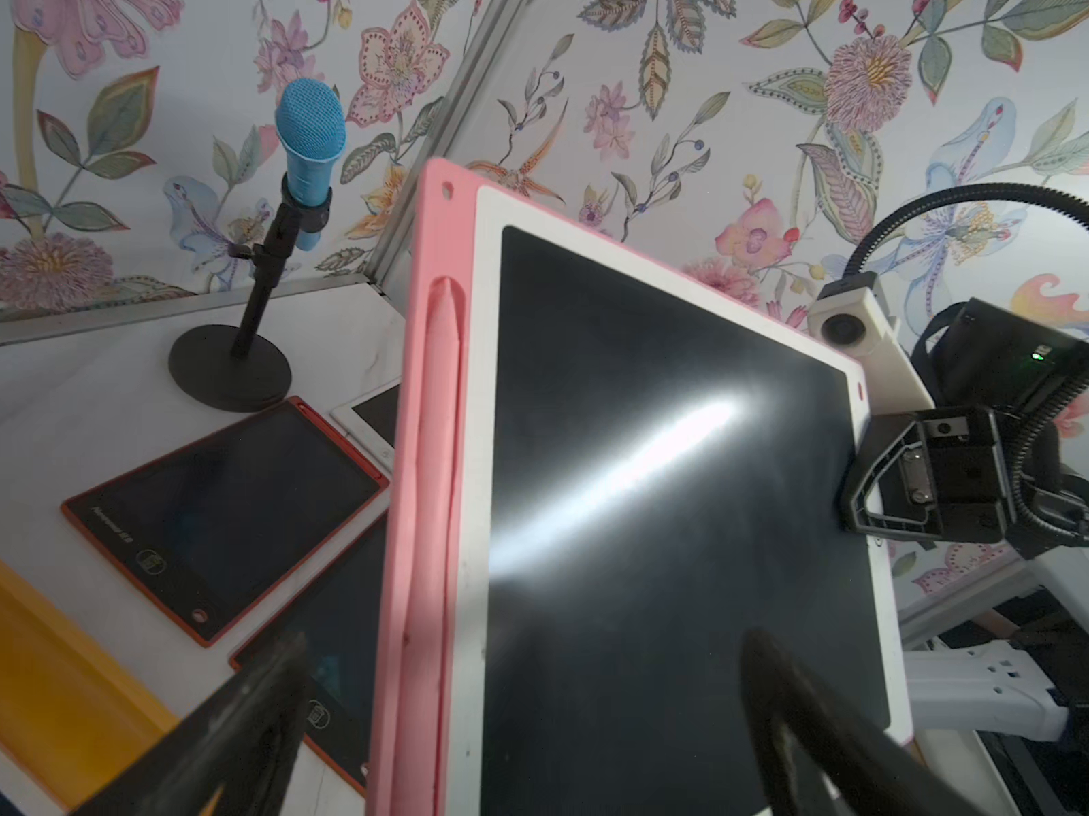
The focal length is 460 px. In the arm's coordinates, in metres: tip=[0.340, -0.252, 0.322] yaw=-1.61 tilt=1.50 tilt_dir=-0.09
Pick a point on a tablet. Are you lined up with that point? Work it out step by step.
Tablet: at (209, 522)
Going straight down, the gripper lands at: (481, 699)
Gap right in the picture ≈ -0.113 m
Gap up in the picture ≈ 0.214 m
Picture right, in the arm's axes = (cos(yaw), sin(yaw)) = (cos(-1.61), sin(-1.61)) = (-0.039, -0.999)
Picture up, in the arm's axes = (-sin(yaw), cos(yaw)) = (0.999, -0.039)
Move = gap right × picture right + gap up × picture up = -0.113 × (-0.039, -0.999) + 0.214 × (0.999, -0.039) = (0.218, 0.105) m
New position = tip + move = (0.340, -0.252) + (0.218, 0.105) = (0.558, -0.147) m
Distance to move = √(0.218² + 0.105²) = 0.242 m
Lined up (within 0.02 m)? 0.242 ≥ 0.02, so no
